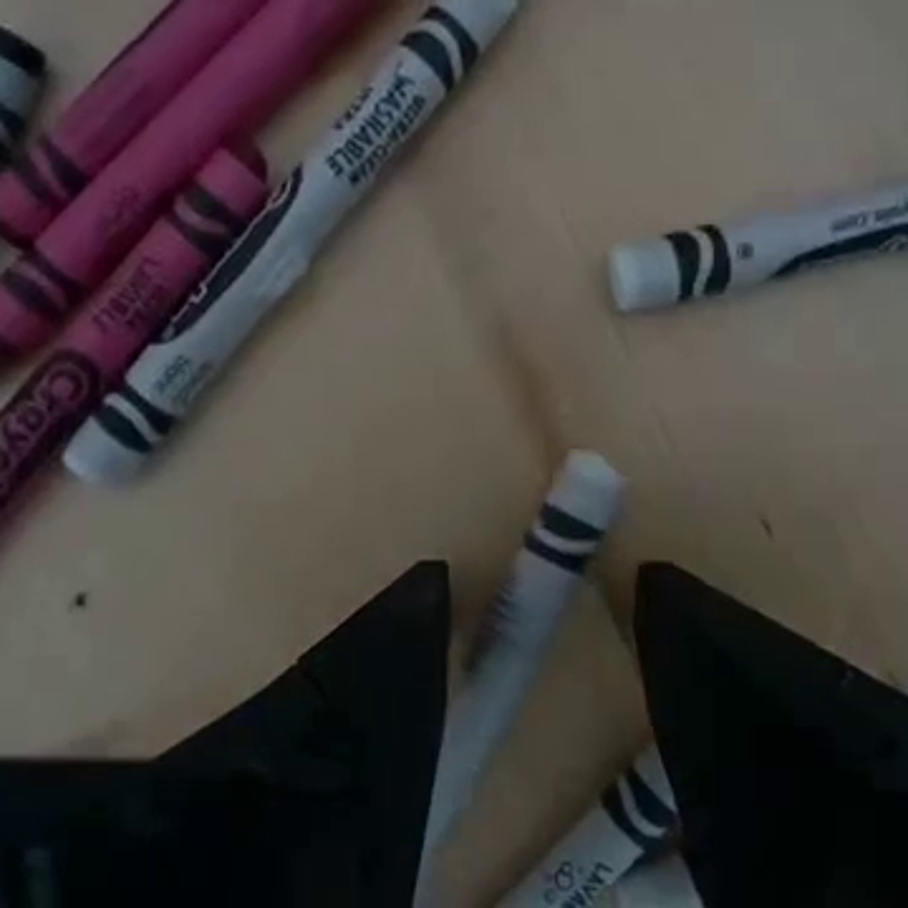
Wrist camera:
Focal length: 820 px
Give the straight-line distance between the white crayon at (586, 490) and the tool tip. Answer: 16 millimetres from the fingertips.
